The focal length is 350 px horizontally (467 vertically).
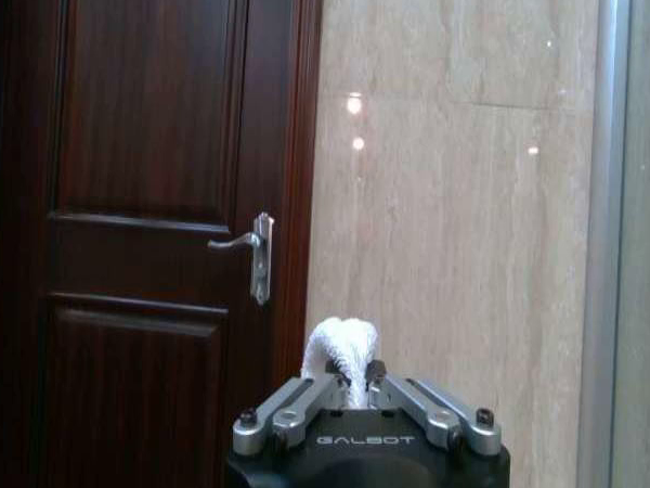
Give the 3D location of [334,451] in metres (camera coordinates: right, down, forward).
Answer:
(0.003, 0.052, 0.117)

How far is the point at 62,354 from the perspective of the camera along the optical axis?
0.80 metres

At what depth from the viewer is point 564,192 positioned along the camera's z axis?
0.60m

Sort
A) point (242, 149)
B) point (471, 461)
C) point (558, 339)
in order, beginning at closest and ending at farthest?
point (471, 461) → point (558, 339) → point (242, 149)

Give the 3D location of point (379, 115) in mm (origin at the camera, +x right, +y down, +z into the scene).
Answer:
(101, -177, 649)

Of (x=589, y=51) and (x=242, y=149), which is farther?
(x=242, y=149)

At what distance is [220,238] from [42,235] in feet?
1.38

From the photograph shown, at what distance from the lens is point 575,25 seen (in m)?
0.61

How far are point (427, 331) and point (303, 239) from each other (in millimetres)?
252

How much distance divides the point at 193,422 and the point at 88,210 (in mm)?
429

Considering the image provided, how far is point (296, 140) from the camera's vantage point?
25.35 inches

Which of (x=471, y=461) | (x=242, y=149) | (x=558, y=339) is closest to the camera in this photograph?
(x=471, y=461)

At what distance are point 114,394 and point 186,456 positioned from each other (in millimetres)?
194

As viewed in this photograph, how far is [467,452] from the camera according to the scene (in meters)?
0.12

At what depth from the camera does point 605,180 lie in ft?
1.93

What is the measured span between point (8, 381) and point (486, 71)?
3.697ft

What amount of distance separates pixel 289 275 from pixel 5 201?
70.5 cm

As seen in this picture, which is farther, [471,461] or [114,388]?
[114,388]

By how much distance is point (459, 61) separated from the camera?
0.63 meters

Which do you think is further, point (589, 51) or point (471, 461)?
point (589, 51)

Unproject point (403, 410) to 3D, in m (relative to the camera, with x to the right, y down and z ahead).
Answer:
(0.034, 0.053, 0.148)

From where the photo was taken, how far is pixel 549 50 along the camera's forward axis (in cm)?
61.3

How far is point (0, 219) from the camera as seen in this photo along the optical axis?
2.711 ft
